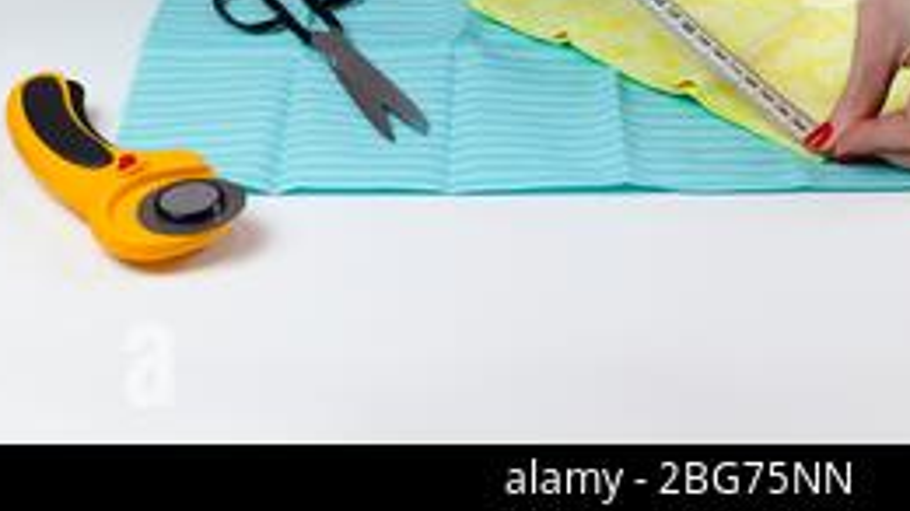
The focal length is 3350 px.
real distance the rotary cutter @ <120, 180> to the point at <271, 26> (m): 0.25
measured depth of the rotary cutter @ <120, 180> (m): 1.84
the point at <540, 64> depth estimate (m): 2.05
